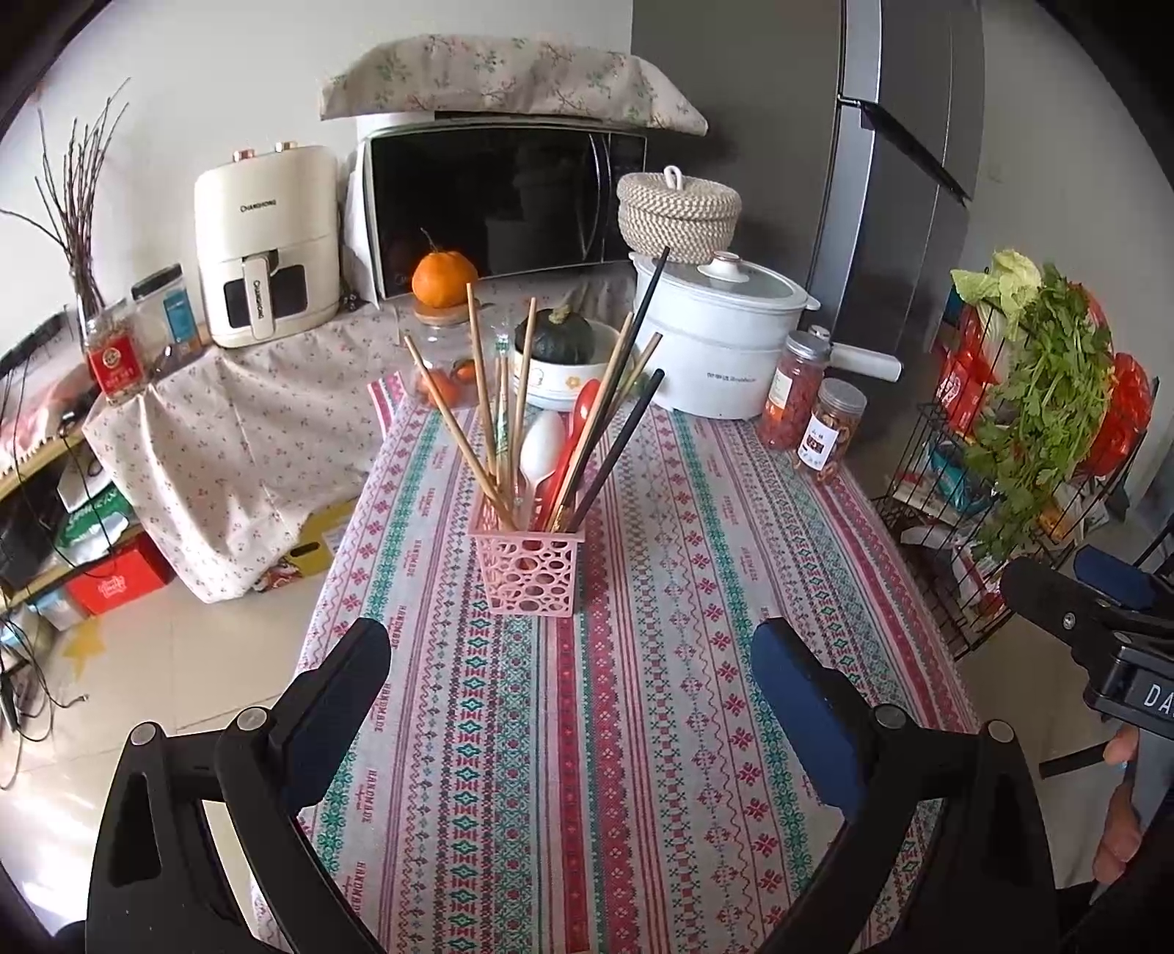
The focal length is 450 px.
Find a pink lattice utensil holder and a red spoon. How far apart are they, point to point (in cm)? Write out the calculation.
Pink lattice utensil holder: pixel (527, 568), depth ≈ 32.1 cm
Red spoon: pixel (544, 498), depth ≈ 34.9 cm
Difference across the image ≈ 5.1 cm
Depth difference = 34.9 - 32.1 = 2.8 cm
Total distance = √(difference across the image² + depth difference²) = √(5.1² + 2.8²) = 5.8 cm
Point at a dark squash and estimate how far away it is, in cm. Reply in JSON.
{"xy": [564, 339], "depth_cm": 52.8}
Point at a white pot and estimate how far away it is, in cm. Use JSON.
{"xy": [723, 316], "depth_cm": 46.4}
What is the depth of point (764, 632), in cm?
10.2
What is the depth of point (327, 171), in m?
0.466
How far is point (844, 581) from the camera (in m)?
0.389
